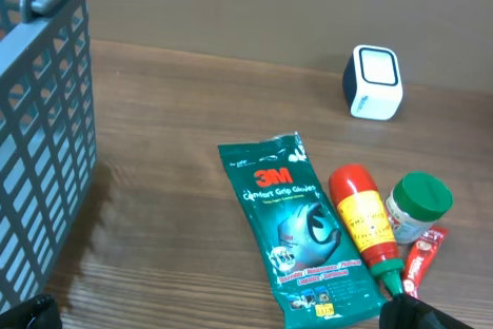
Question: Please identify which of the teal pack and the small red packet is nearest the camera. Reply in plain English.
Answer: The teal pack, I think.

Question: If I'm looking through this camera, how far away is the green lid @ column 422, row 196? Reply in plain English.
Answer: It's about 42.5 cm away.

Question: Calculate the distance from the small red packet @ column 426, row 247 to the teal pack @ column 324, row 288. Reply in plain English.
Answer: That's roughly 17.6 cm.

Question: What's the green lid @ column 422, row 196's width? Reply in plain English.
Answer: That'd be about 6.5 cm.

